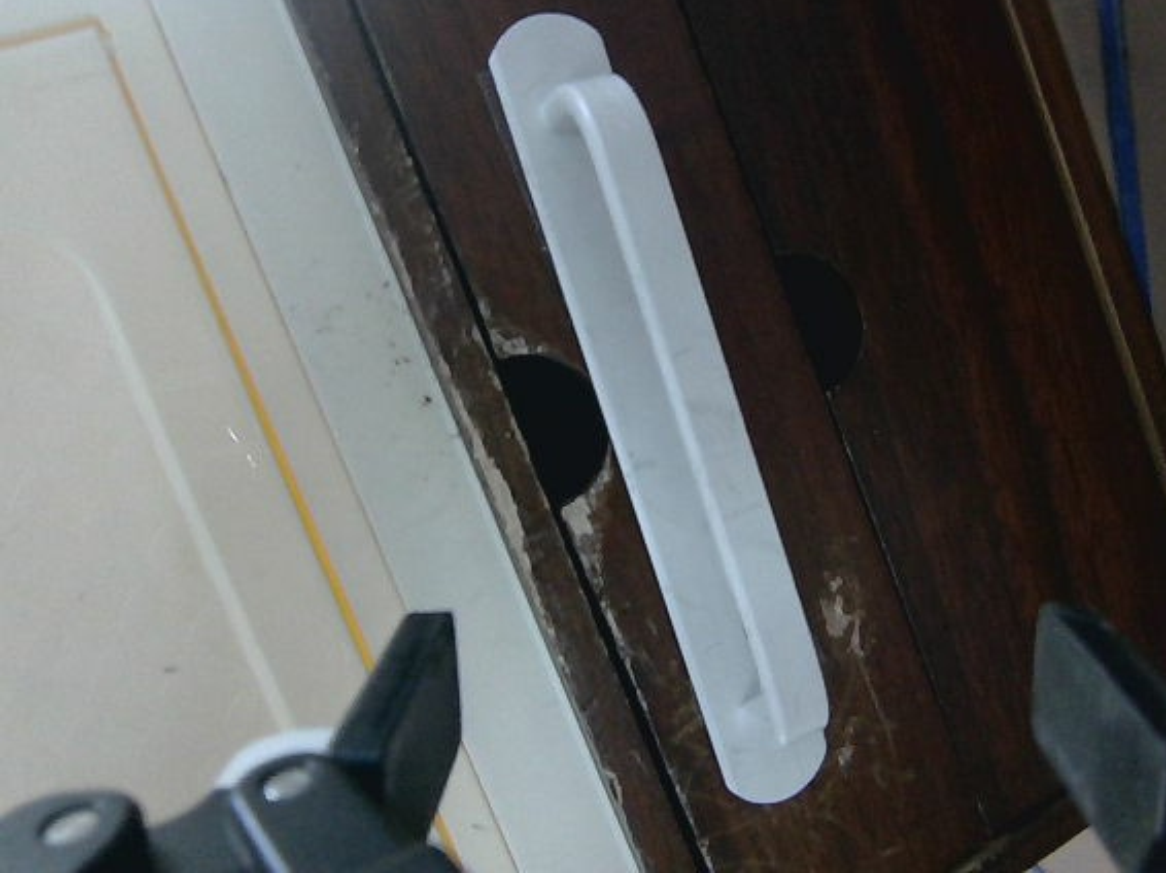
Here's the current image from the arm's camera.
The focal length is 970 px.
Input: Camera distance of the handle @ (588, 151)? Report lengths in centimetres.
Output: roughly 22.8cm
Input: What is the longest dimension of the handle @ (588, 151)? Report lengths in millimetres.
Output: roughly 207mm
